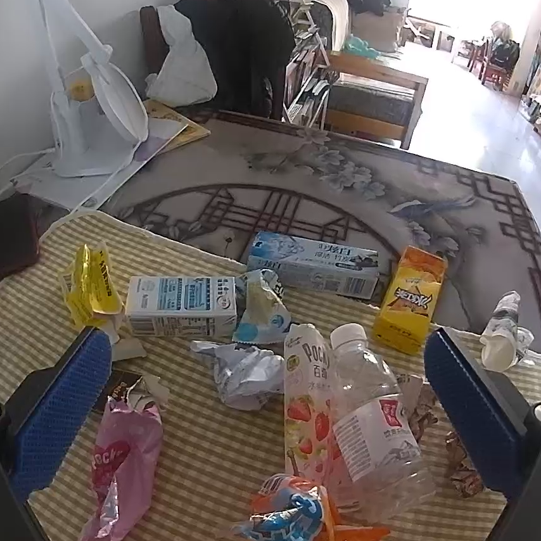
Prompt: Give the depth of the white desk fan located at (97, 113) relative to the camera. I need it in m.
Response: About 0.578 m.

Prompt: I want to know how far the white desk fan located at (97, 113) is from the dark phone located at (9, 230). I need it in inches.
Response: The distance is about 9.4 in.

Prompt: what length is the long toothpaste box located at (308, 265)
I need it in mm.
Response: Maybe 148 mm.

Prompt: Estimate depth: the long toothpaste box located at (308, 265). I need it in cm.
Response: The depth is 42.8 cm.

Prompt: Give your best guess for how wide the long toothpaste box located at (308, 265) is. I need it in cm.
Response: I'd say 5.6 cm.

